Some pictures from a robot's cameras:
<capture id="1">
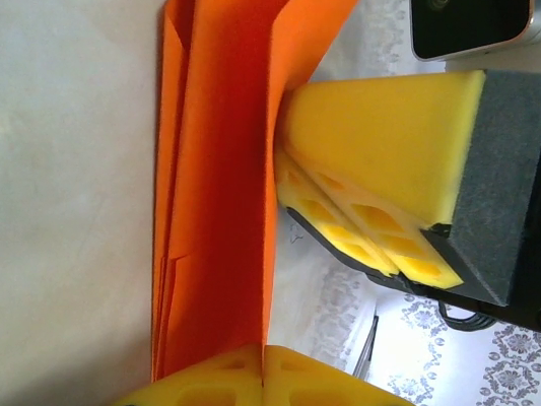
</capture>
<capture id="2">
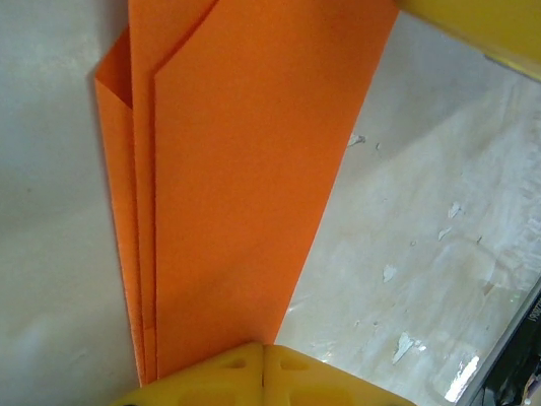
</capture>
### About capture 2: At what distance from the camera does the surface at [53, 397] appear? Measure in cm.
Approx. 6.1 cm

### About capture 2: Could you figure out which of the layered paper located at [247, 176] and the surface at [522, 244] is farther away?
The surface at [522, 244]

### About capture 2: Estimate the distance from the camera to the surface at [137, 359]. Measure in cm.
Approx. 7.0 cm

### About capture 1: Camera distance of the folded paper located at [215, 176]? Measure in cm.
Approx. 7.9 cm

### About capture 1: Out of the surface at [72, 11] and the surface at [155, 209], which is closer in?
The surface at [72, 11]

